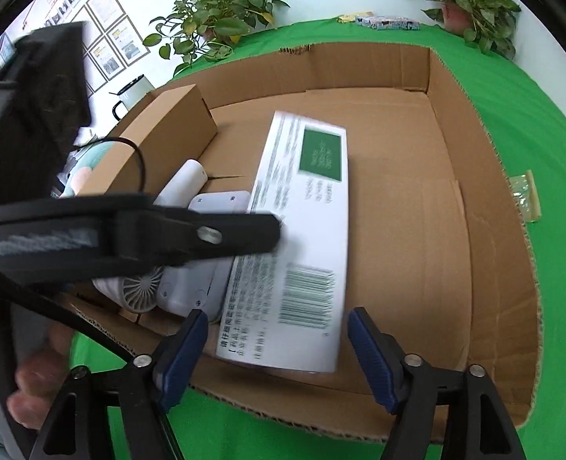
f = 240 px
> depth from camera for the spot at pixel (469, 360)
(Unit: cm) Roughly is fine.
About 10 cm
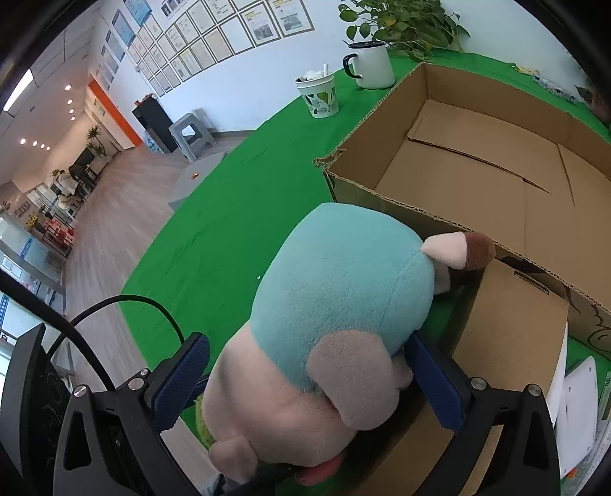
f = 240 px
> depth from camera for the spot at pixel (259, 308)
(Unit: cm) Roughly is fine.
About 10 cm
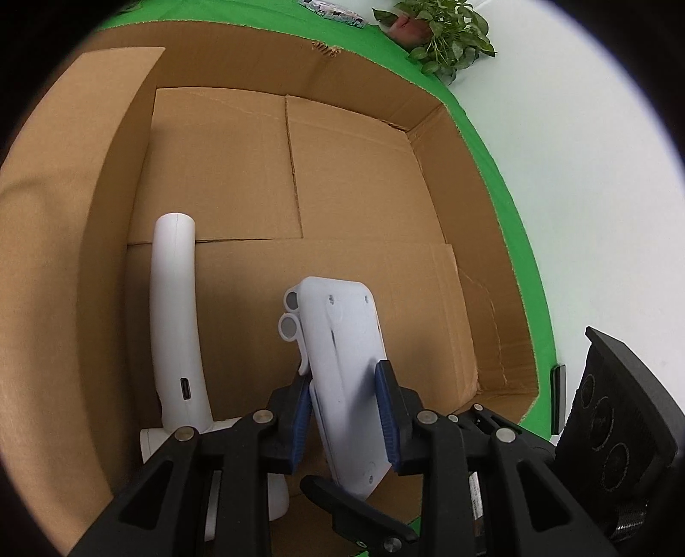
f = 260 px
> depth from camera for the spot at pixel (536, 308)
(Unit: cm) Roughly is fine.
About 45 cm
